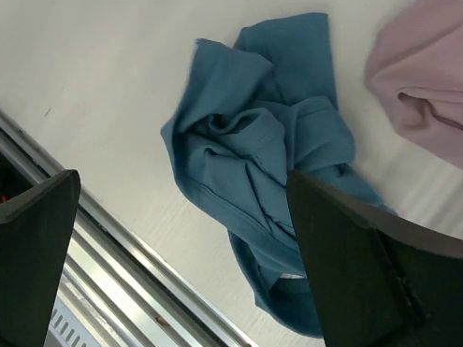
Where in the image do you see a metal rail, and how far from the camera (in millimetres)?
(118, 259), 414 mm
